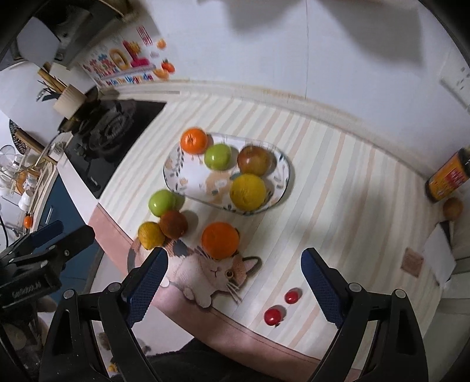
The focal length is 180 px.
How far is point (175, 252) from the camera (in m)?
0.346
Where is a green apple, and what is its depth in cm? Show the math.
Location: (217, 155)
Edge pixels: (215, 170), (219, 143)
Size in the image = √((219 − 215)² + (170 − 143)²) = 27 px
Real size ≈ 5.3 cm
Depth = focal length × real size / size in the image = 180 × 5.3 / 27 = 35.3 cm
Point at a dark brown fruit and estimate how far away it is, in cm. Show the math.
Location: (173, 223)
Edge pixels: (163, 234), (183, 214)
Size in the image = √((183 − 163)² + (234 − 214)²) = 28 px
Real size ≈ 5.2 cm
Depth = focal length × real size / size in the image = 180 × 5.2 / 28 = 33.4 cm
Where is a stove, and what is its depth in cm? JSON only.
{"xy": [113, 126], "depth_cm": 55.0}
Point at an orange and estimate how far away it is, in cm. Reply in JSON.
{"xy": [193, 141], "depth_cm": 36.7}
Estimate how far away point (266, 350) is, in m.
0.241
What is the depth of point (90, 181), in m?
0.495
